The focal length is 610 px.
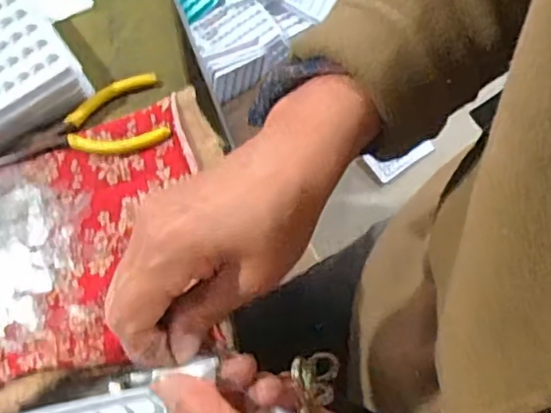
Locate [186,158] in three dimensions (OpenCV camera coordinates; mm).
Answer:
(-59, -32, 419)

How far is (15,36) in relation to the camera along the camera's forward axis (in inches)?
17.41

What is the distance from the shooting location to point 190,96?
438mm

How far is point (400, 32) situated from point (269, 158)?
0.089 metres

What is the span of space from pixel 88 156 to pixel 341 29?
0.211 metres

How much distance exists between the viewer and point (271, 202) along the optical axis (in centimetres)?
27.5

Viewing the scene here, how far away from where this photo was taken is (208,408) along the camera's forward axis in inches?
10.67

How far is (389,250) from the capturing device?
0.479 metres

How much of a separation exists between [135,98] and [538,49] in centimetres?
32.2

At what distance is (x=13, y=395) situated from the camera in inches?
14.35

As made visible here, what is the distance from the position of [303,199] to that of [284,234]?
0.018 metres

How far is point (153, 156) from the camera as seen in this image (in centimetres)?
42.1

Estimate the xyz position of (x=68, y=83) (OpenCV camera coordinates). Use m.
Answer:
(-0.139, -0.084, 0.431)

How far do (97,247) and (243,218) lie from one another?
17.0 cm

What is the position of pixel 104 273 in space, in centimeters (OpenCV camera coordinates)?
(-10.7, 4.3, 39.8)

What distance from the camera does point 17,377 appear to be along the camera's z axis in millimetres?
370

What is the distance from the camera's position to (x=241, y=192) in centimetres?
27.5
